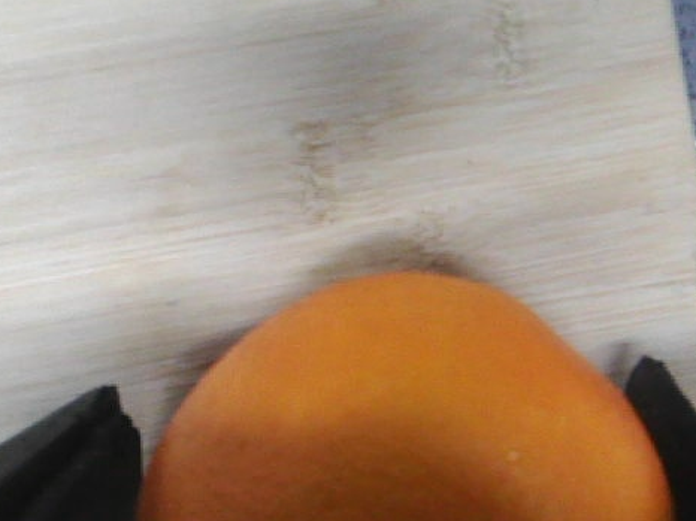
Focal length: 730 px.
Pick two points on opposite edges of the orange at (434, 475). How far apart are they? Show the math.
Physical size ≈ 6.4 cm
Endpoints: (147, 475), (662, 475)
Size in pixels = 662 - 147 = 515 px
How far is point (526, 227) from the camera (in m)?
0.135
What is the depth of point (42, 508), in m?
0.078
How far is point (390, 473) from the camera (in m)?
0.080
